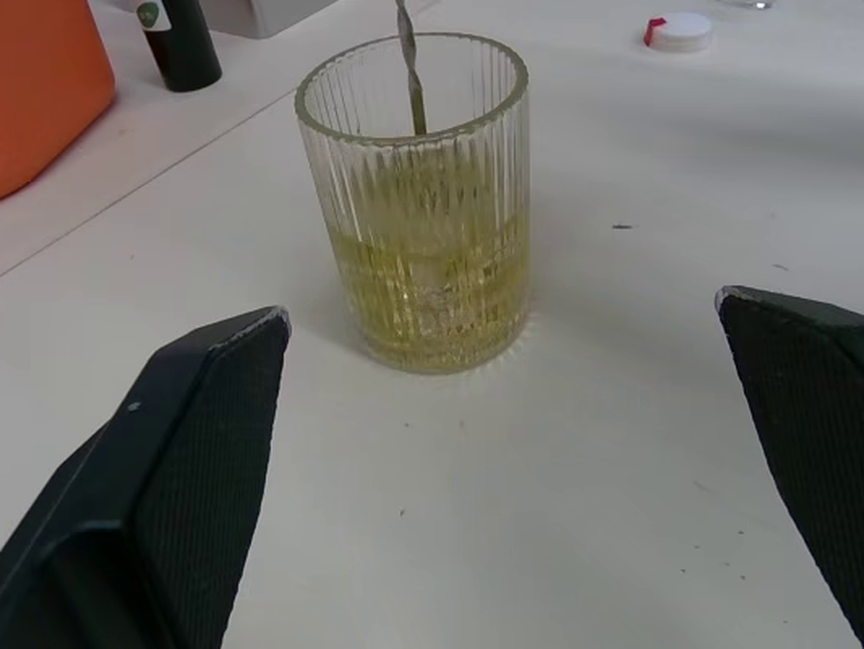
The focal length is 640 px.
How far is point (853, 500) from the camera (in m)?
0.069
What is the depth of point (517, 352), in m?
0.226
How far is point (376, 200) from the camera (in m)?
0.180
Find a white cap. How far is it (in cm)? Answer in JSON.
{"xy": [681, 31], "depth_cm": 38.2}
